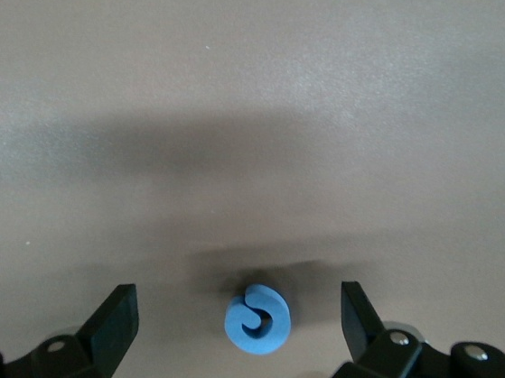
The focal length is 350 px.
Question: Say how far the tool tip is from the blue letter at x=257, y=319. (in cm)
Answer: 1.9 centimeters

